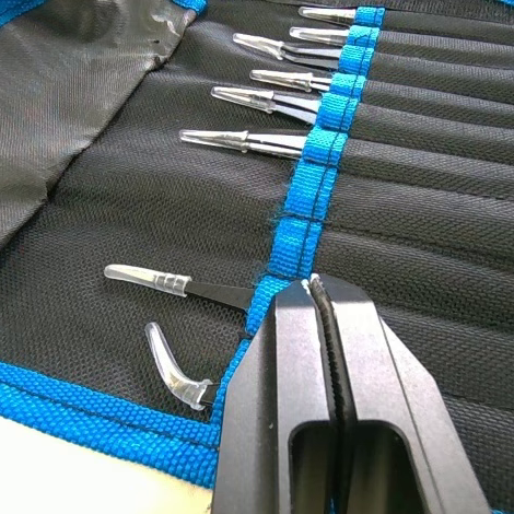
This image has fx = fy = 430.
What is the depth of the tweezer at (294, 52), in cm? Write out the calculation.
Physical span ≈ 4.4 cm
Opposite edges: (239, 44), (338, 59)
Apparent span = √((338 − 239)² + (59 − 44)²) = 100 px
Distance from the camera = focal length × physical span / apparent span = 430 × 4.4 / 100 = 18.9 cm
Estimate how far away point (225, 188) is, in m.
0.134
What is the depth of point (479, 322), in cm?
11.0
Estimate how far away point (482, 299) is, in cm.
11.0
